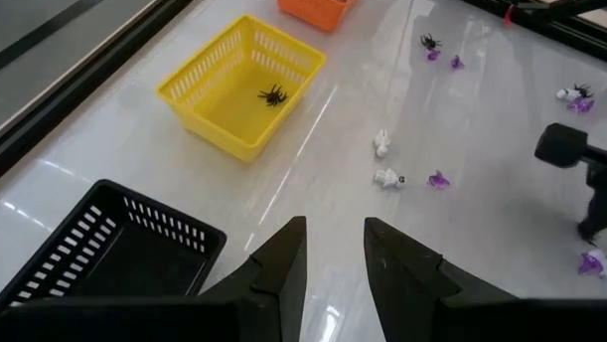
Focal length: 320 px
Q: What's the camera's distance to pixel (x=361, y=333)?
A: Approx. 28.0cm.
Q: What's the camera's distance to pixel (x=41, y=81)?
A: Approx. 131.8cm.
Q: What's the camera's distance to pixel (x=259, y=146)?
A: Approx. 29.7cm.
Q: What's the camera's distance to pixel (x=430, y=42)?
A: Approx. 49.3cm.
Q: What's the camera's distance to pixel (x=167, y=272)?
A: Approx. 27.4cm.
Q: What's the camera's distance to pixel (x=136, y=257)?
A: Approx. 27.6cm.
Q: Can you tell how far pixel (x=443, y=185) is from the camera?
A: Approx. 37.0cm.
